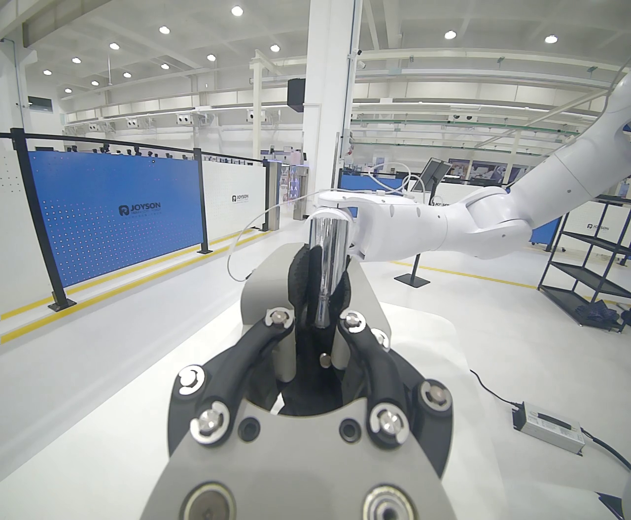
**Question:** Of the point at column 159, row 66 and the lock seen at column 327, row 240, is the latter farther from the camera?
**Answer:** No.

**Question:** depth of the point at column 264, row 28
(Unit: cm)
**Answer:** 458.1 centimeters.

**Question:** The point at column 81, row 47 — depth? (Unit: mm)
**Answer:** 4212 millimeters.

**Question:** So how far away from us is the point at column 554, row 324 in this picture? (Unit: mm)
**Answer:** 1828 millimeters.

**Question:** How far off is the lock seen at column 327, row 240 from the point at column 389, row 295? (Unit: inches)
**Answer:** 90.2 inches.

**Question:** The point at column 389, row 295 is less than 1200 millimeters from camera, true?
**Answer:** No.

